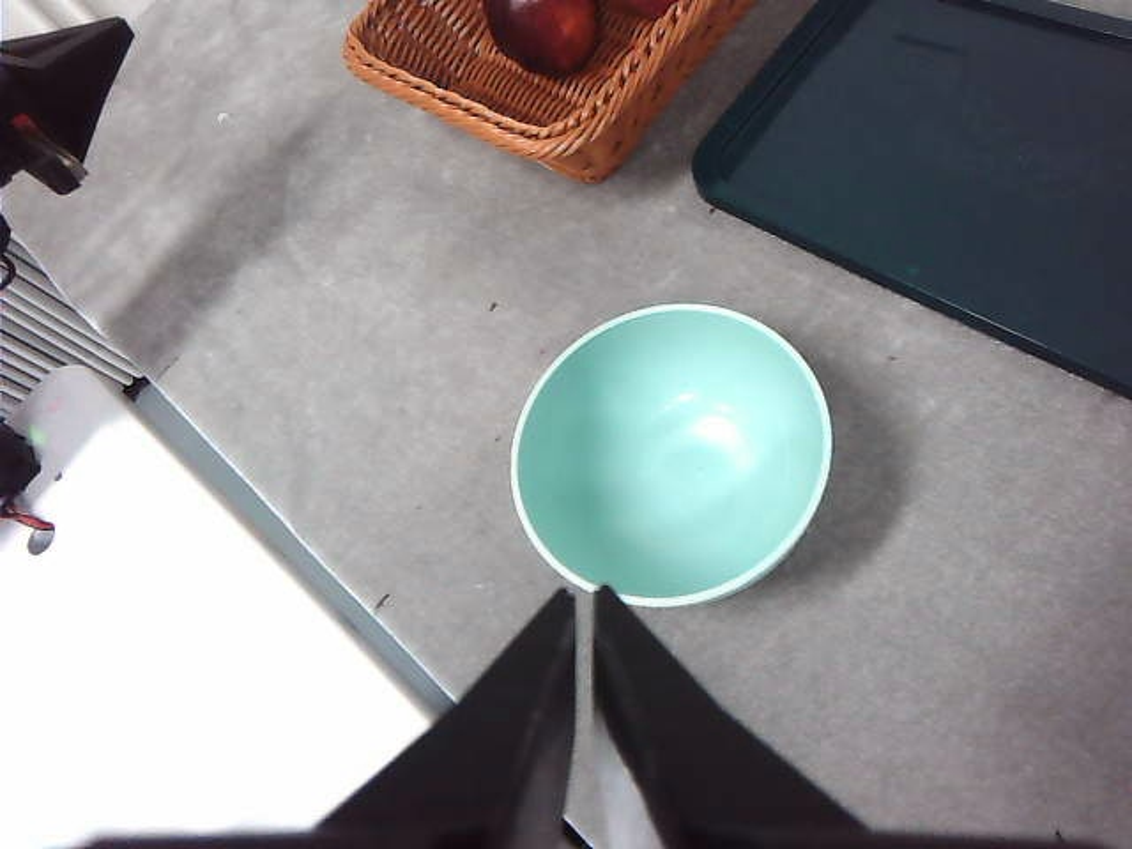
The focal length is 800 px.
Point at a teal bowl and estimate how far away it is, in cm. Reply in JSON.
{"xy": [671, 453], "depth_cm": 34.7}
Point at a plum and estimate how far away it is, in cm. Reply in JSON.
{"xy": [543, 27], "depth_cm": 42.1}
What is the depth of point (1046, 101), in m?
0.357
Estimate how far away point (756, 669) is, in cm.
30.5
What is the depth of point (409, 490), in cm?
38.9
